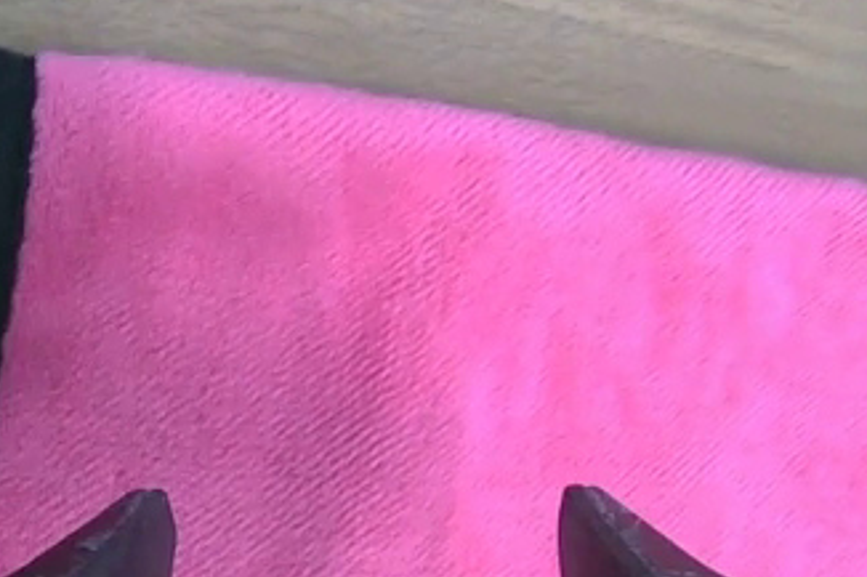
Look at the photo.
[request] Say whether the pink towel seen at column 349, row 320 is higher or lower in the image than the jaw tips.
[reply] higher
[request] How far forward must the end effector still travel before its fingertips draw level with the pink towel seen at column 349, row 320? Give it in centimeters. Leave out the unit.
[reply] 4.9
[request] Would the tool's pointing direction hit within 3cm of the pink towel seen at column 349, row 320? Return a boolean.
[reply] true
